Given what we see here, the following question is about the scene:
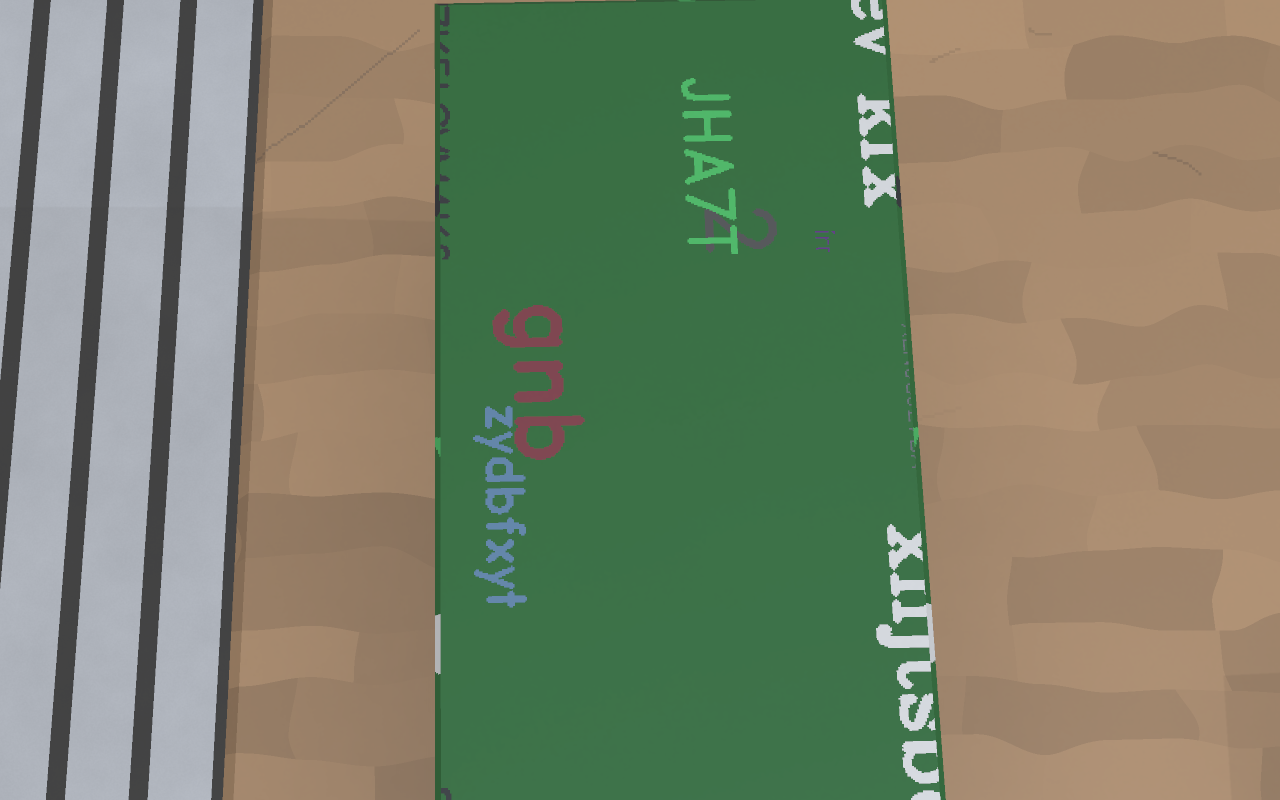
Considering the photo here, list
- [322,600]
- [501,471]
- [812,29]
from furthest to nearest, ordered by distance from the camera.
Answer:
[322,600], [812,29], [501,471]

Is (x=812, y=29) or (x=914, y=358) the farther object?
(x=914, y=358)

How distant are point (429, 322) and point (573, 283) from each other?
88mm

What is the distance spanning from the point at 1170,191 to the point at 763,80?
4.42 inches

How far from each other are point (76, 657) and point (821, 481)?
831 mm

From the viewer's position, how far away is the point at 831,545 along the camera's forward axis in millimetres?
346

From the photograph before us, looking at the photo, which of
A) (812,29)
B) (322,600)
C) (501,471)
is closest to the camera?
(501,471)

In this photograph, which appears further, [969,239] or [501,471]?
[969,239]

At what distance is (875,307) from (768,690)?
0.057 m

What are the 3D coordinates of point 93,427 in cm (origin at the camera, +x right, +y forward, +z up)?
(-24.4, 117.0, -1.2)

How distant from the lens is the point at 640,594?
0.343 meters

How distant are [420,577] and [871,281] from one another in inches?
4.13

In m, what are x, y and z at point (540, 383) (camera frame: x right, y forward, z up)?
(-0.013, 0.354, 0.002)

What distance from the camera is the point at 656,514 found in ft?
1.139

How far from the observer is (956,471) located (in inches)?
17.13

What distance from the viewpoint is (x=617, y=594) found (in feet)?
1.125

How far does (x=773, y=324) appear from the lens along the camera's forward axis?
0.358 m

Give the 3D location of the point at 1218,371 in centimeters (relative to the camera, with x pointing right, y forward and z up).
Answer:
(9.8, 44.3, 0.5)

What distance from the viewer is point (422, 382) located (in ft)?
1.442

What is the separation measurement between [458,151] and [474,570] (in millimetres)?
62

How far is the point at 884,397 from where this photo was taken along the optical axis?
354mm

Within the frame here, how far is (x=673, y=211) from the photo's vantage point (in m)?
0.364
